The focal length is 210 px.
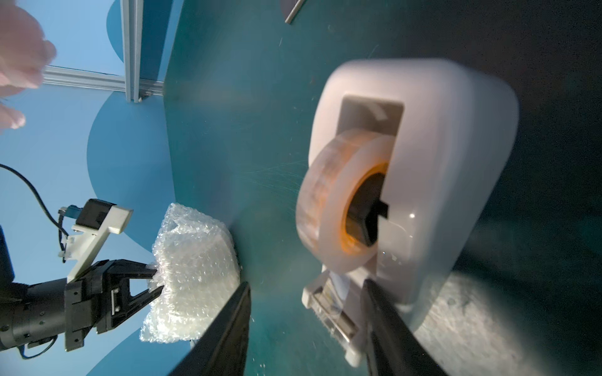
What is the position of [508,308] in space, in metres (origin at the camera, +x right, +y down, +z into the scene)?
(0.080, 0.046, 0.081)

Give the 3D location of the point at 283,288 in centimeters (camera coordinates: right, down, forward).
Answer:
(-1.6, 9.8, 20.4)

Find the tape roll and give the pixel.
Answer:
(339, 201)

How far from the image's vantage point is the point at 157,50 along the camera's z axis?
0.582 meters

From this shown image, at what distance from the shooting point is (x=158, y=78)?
0.695 m

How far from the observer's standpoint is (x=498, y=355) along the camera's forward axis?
0.085 m

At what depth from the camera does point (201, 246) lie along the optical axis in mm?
258

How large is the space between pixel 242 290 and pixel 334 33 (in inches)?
5.70

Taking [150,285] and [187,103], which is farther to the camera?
[187,103]

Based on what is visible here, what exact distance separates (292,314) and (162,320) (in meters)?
0.159

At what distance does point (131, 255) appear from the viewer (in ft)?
2.177

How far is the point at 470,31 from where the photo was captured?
3.26 inches

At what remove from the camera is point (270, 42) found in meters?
0.188

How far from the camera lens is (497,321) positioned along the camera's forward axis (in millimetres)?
84

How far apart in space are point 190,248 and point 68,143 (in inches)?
26.96

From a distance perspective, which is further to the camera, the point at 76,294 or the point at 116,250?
the point at 116,250

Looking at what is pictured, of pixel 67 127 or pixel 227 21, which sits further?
pixel 67 127

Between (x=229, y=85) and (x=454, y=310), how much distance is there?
0.284 meters
